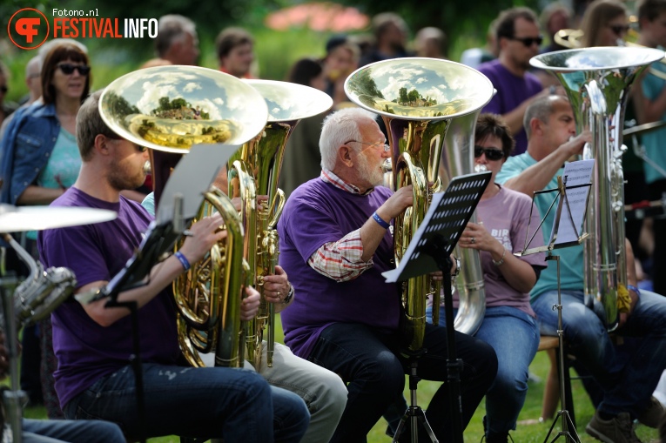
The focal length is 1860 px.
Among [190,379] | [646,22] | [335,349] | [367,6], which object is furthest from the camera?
[367,6]

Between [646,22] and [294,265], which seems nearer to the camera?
[294,265]

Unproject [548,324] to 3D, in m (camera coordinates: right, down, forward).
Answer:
(1.16, 0.55, 10.02)

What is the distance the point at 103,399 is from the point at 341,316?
6.49 feet

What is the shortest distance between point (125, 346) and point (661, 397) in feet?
15.7

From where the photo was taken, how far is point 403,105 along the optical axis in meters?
8.15

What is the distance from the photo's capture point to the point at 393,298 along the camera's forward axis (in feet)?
28.3

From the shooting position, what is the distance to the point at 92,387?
6777 mm

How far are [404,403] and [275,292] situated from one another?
84.8 inches

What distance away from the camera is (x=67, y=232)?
21.8 feet

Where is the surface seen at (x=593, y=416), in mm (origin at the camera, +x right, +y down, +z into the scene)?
(1491, 1117, 10641)

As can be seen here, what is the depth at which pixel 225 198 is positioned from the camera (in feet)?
21.4

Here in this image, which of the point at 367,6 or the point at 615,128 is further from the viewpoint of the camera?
the point at 367,6

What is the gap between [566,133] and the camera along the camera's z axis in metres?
10.8

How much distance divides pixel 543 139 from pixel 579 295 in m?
1.02

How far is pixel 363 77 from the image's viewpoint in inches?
329

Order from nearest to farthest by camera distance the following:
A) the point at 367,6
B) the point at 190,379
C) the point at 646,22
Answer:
the point at 190,379
the point at 646,22
the point at 367,6

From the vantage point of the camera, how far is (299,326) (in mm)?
8680

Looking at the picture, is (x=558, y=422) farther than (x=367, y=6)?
No

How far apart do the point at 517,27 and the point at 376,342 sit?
5967 mm

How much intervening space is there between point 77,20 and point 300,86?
6.90m

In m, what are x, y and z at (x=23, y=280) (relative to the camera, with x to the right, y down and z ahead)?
(-1.00, 0.19, 5.99)

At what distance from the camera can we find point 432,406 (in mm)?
8750
